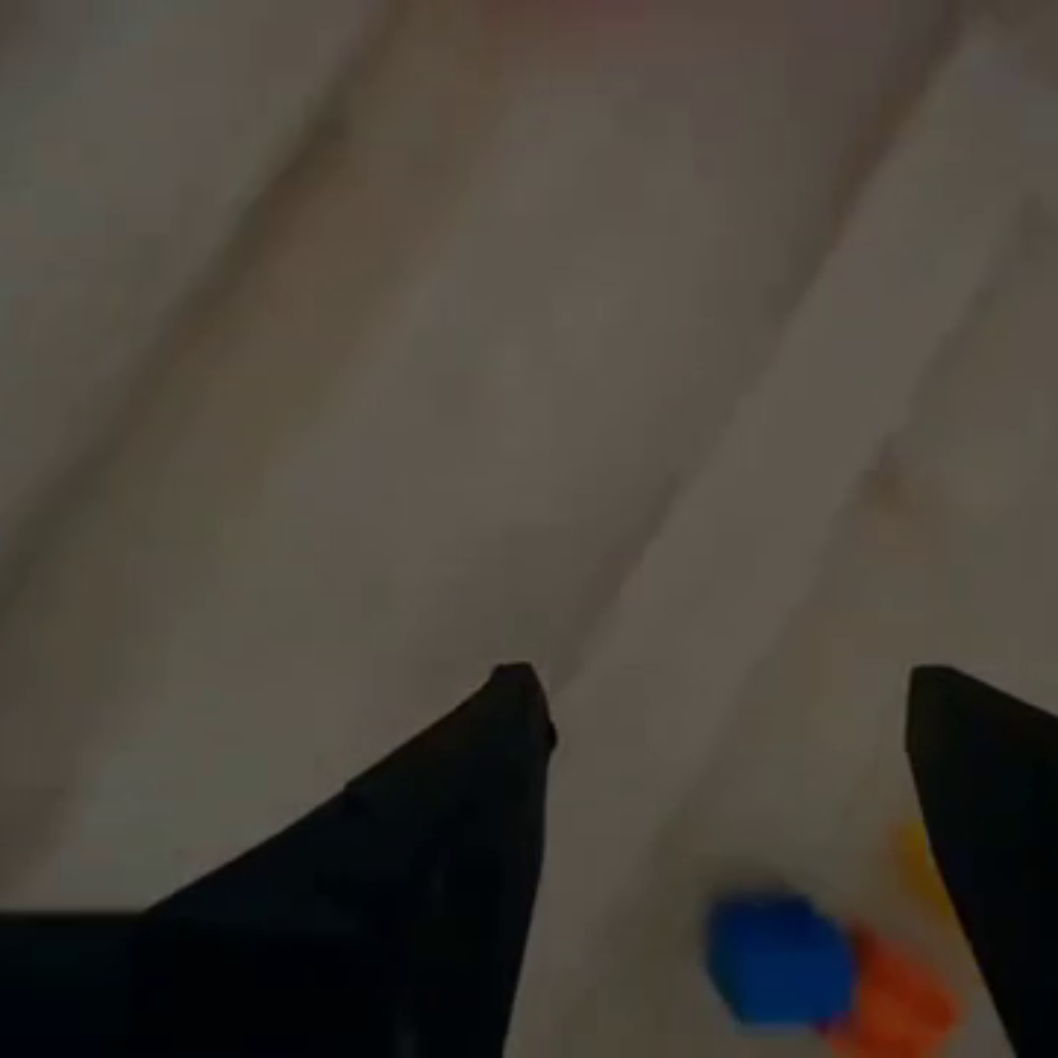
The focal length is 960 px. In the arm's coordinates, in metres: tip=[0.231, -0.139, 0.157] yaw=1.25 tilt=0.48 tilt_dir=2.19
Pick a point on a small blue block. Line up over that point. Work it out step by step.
Small blue block: pixel (777, 941)
Going straight down, the gripper lands at: (522, 626)
Offset right in the picture: about 0.064 m
Offset up in the picture: about -0.085 m
Picture right, in the arm's axes = (cos(yaw), sin(yaw)) = (cos(1.25), sin(1.25)) = (0.315, 0.949)
Picture up, in the arm's axes = (-sin(yaw), cos(yaw)) = (-0.949, 0.315)
Move = offset right * picture right + offset up * picture up = 0.064 * (0.315, 0.949) + (-0.085) * (-0.949, 0.315) = (0.101, 0.034) m
Goal = tip + move = (0.231, -0.139) + (0.101, 0.034) = (0.332, -0.105) m
Length of the move = sqrt(0.101^2 + 0.034^2) = 0.107 m
Lined up before moving (within 0.02 m)? 0.107 >= 0.02, so no
